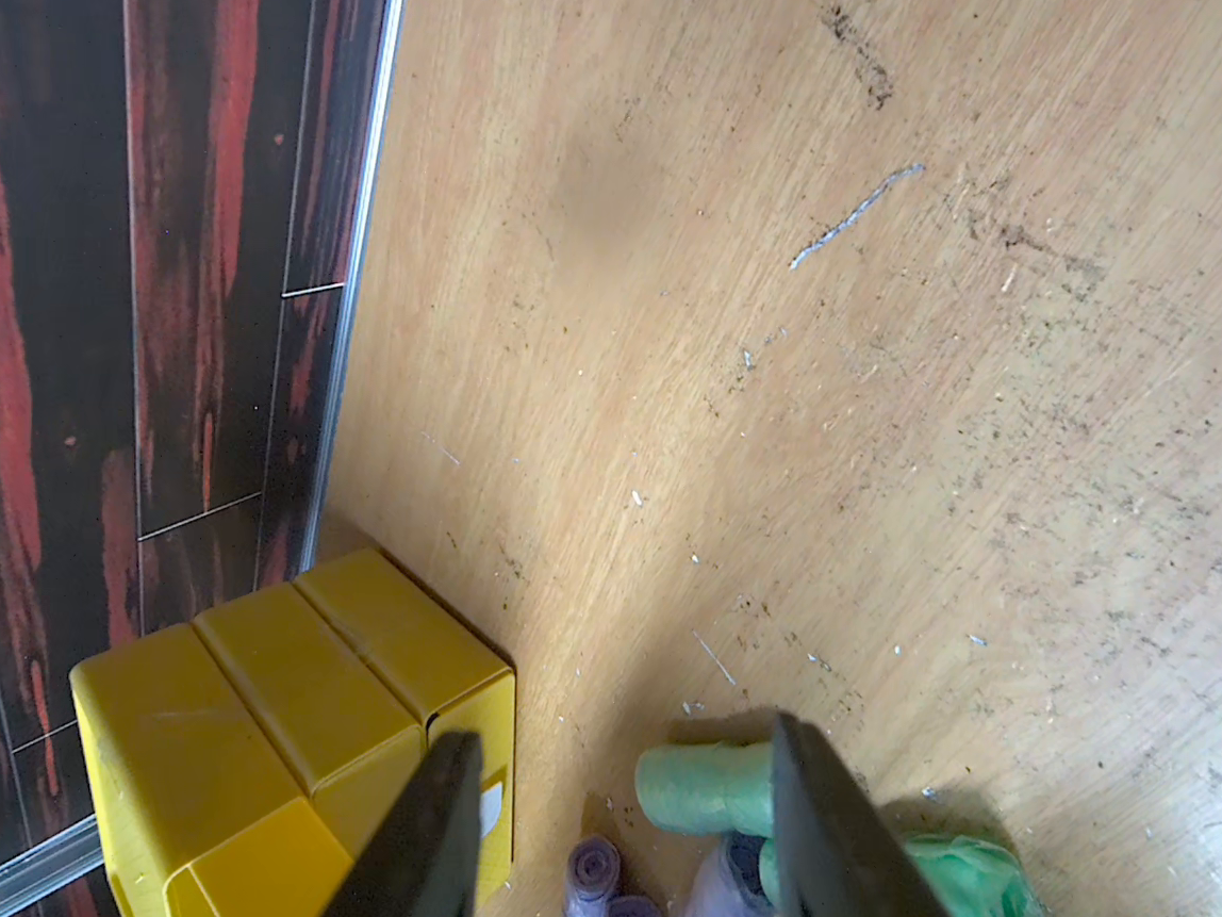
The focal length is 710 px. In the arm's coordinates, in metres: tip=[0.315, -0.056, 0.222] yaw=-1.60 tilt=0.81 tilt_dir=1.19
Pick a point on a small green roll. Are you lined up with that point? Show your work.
Small green roll: pixel (705, 788)
Spot straight below the gripper: (1060, 418)
Gap right in the image ≈ -0.124 m
Gap up in the image ≈ -0.200 m
Image right, in the arm's axes = (cos(yaw), sin(yaw)) = (cos(-1.60), sin(-1.60)) = (-0.029, -1.000)
Image up, in the arm's axes = (-sin(yaw), cos(yaw)) = (1.000, -0.029)
Move = gap right * image right + gap up * image up = -0.124 * (-0.029, -1.000) + (-0.200) * (1.000, -0.029) = (-0.196, 0.130) m
Goal = tip + move = (0.315, -0.056) + (-0.196, 0.130) = (0.119, 0.074) m
Distance to move = sqrt((-0.196)^2 + 0.130^2) = 0.235 m
Lined up (within 0.02 m)? 0.235 >= 0.02, so no
